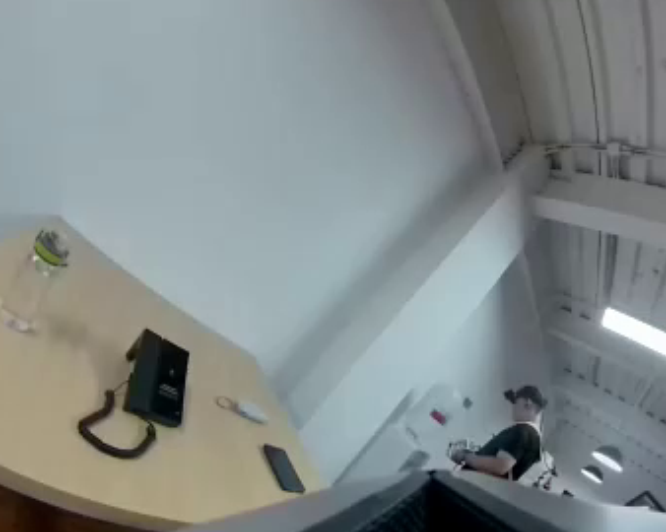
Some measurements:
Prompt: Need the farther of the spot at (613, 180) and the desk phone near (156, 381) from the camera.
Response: spot at (613, 180)

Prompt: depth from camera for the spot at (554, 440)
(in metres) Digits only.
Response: 3.612

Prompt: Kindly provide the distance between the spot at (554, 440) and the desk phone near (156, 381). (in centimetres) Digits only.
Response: 582.9

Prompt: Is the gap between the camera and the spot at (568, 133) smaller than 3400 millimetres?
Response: yes

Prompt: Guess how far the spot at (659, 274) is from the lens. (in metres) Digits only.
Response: 1.382

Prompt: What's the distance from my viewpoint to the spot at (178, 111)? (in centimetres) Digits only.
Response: 105.9

